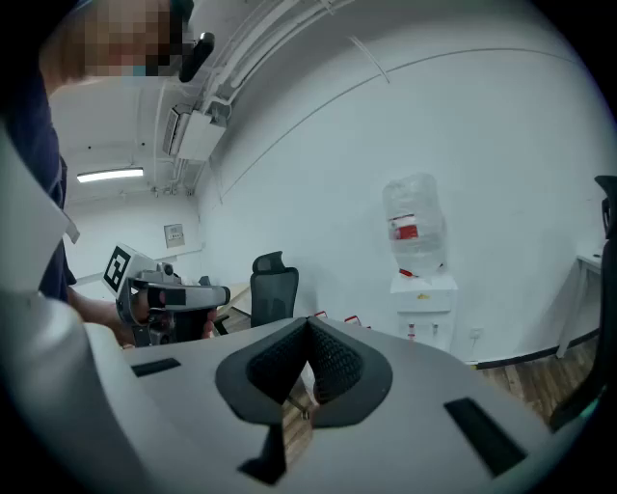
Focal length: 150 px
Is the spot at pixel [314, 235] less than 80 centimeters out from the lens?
Nope
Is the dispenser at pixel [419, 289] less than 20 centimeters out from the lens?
Nope
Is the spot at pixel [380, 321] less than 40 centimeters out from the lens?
Nope
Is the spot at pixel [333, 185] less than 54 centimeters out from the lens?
Nope
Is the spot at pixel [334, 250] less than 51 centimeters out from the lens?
Nope
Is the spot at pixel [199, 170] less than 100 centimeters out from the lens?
Nope
